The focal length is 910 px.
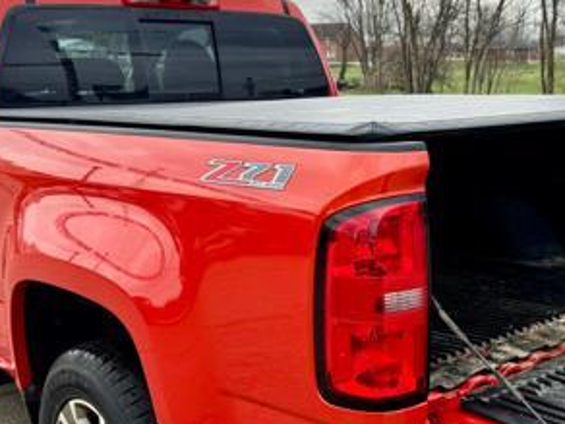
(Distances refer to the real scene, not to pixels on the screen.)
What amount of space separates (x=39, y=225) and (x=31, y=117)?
22.7 inches

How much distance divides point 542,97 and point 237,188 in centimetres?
178

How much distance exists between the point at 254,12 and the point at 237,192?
2.74 m

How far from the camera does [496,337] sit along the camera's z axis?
298 cm

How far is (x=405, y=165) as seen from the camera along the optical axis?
6.53 feet

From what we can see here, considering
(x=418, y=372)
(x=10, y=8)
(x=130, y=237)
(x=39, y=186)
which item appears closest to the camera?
(x=418, y=372)

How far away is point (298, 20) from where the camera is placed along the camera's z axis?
16.8ft

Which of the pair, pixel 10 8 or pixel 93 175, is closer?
pixel 93 175

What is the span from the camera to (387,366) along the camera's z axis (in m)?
2.04

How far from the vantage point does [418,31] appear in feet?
127

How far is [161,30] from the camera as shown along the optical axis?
447cm

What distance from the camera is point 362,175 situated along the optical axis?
1998 millimetres

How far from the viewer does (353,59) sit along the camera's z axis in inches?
1635

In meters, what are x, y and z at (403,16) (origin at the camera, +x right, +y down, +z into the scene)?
(5.14, -8.23, 38.90)

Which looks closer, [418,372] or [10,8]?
[418,372]

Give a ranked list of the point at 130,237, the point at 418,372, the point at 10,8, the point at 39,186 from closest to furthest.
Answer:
the point at 418,372 < the point at 130,237 < the point at 39,186 < the point at 10,8

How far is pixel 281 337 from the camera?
2.15m

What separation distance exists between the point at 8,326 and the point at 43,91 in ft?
3.63

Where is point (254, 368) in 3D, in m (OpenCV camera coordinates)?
(-0.07, 0.38, 2.25)

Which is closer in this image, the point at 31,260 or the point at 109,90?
the point at 31,260

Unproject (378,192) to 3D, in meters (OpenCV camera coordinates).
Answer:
(0.21, -0.04, 1.99)

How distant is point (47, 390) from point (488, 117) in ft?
5.68

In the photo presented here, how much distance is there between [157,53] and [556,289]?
7.03 ft
